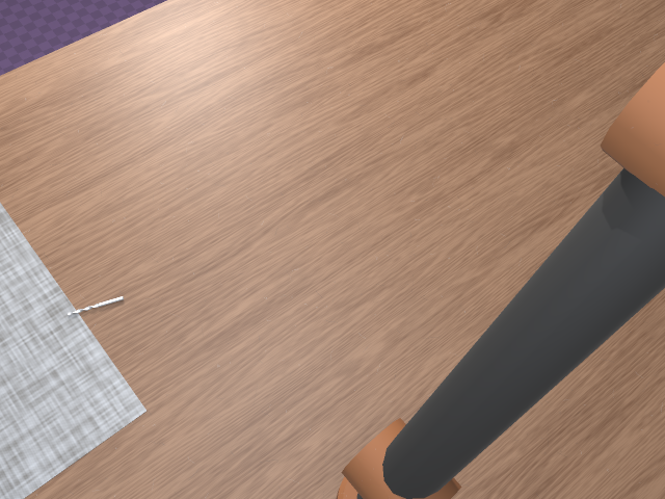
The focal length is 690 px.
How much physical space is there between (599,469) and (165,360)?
1.302ft

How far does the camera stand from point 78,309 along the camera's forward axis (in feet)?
2.099

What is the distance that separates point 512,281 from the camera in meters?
0.683

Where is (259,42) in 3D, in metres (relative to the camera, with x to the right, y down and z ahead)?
(-0.086, -0.243, 0.811)

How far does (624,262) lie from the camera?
252mm

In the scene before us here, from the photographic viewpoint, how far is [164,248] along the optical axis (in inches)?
26.66

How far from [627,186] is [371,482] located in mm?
272

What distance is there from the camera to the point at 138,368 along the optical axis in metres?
0.620

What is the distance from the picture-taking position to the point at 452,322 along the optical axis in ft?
2.160

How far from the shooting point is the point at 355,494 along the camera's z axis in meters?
0.546

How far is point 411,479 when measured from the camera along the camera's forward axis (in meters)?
0.412

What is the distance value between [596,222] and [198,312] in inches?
17.92

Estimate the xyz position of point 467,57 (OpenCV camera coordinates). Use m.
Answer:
(0.161, -0.229, 0.820)

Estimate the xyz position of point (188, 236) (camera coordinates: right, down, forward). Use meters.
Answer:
(-0.142, -0.013, 0.685)

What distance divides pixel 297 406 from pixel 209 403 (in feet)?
0.255

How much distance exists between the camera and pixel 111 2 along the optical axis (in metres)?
2.058
